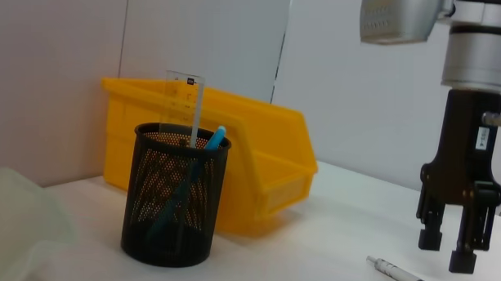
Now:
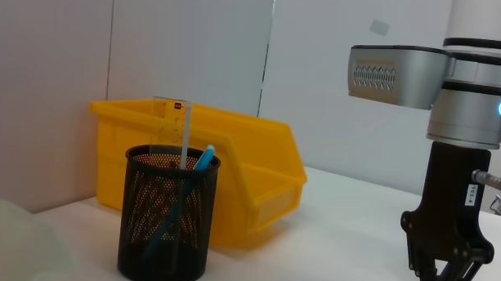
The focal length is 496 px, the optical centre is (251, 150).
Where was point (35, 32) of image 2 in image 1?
[49, 2]
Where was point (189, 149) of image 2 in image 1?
[199, 130]
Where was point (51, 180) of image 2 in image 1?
[59, 155]
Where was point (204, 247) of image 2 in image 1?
[210, 229]
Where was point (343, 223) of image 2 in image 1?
[353, 217]
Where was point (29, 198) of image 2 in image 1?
[35, 172]
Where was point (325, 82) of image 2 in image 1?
[341, 74]
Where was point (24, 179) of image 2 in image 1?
[31, 152]
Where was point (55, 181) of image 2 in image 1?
[62, 157]
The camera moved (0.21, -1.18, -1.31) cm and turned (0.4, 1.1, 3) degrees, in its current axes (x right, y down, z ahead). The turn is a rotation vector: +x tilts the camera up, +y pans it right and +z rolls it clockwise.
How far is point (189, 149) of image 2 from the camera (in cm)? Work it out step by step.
Match in image 1: (199, 130)
Lens distortion: small
Corrected for the turn = (199, 130) rotated by (-0.4, -1.1, -3) degrees = (188, 136)
Parallax in y = 136 − 149 = -13 px
Pixels from centre = 136 − 150 = -14 px
Depth = (focal length × move down − pixels from centre × move ahead) ÷ parallax = (496 × (-1.18) − (-14) × (-1.31)) ÷ (-13) = (-585.28 − 18.34) ÷ (-13) = -603.62 ÷ (-13) = 46.4 cm
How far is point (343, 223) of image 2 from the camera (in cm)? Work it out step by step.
Match in image 1: (353, 217)
Lens distortion: small
Corrected for the turn = (353, 217) rotated by (-0.4, -1.1, -3) degrees = (347, 215)
Parallax in y = 215 − 223 = -8 px, too small to triangulate
Estimated depth ≈ 64.1 cm
